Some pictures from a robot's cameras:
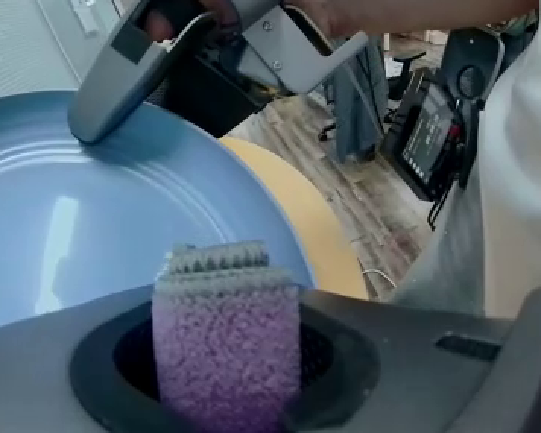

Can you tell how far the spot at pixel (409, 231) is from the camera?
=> 1108 mm.
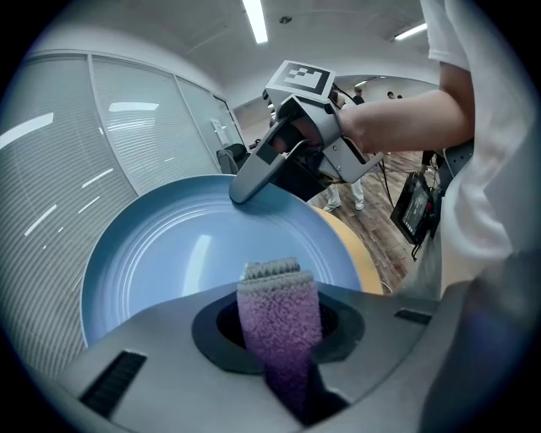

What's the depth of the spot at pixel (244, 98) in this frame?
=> 2548 mm.
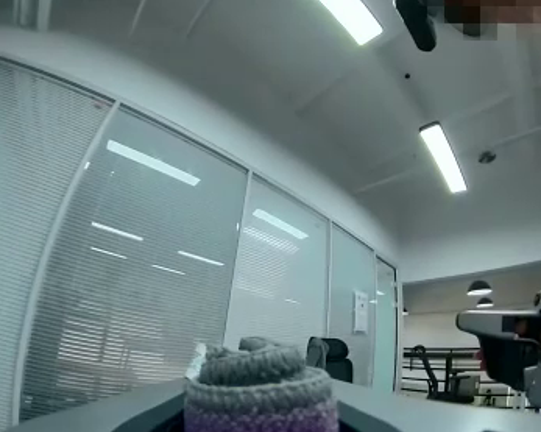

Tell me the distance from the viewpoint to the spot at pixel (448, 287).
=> 3952 mm.
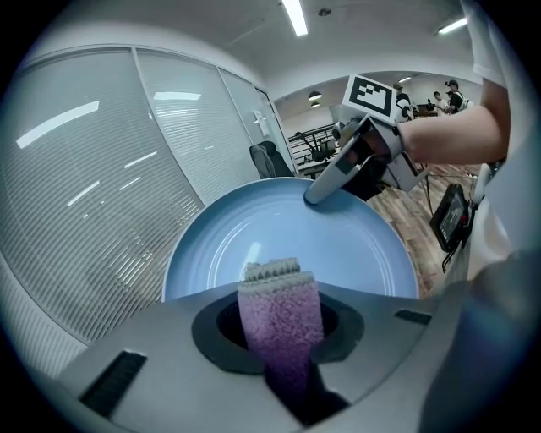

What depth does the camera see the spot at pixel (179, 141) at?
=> 698 mm.
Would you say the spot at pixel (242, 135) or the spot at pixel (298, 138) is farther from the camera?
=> The spot at pixel (298, 138).
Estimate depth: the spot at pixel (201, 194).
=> 835 mm.
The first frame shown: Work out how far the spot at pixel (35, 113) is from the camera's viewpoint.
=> 81 mm.
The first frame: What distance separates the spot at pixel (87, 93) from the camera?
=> 81 mm.
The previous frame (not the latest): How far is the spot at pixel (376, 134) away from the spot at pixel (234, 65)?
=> 1945 mm.
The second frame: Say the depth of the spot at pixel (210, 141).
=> 1531 mm.
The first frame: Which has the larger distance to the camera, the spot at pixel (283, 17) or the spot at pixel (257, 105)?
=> The spot at pixel (257, 105).
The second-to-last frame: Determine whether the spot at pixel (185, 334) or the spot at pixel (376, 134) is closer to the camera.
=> The spot at pixel (185, 334).
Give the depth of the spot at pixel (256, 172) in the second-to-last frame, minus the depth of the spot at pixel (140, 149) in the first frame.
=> 1871 mm.
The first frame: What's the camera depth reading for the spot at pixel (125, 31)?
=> 69 mm.
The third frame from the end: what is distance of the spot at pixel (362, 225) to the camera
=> 1194 mm.
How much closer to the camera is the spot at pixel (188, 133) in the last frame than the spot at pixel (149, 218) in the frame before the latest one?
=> 532 mm.
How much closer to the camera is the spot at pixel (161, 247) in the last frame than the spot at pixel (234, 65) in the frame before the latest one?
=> 1729 mm.
